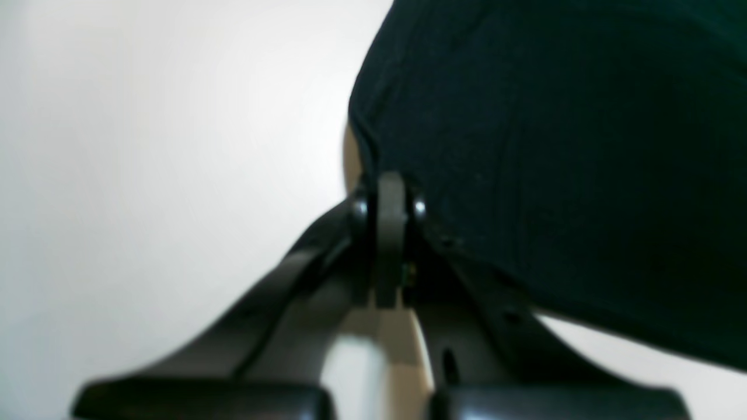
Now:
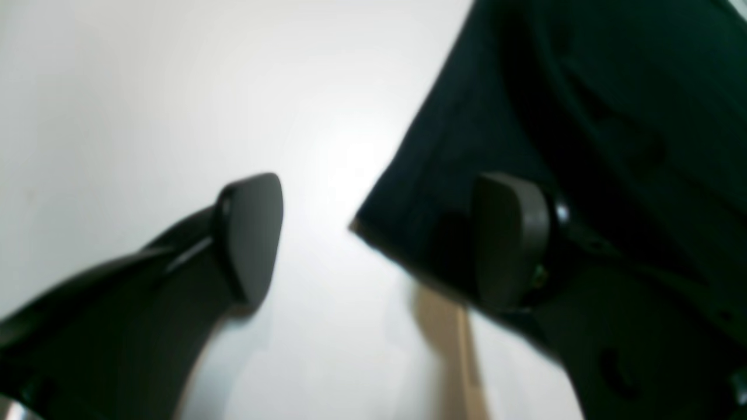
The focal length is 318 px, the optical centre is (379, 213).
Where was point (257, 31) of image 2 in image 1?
out of view
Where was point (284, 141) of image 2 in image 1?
out of view
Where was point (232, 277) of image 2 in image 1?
on the gripper
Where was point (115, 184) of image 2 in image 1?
out of view
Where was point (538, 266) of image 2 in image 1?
on the gripper
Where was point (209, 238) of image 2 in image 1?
on the gripper
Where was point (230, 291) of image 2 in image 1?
on the gripper
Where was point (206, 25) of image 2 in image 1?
out of view
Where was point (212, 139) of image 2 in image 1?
out of view
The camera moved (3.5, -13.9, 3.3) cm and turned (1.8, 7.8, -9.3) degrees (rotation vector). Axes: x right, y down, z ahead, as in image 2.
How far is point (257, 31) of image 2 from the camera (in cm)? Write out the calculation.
Match in image 1: out of view, so can't triangulate
Estimated depth ≈ 14.4 cm
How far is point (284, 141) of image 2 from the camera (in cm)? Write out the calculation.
Match in image 1: out of view, so can't triangulate
Estimated depth ≈ 13.1 cm
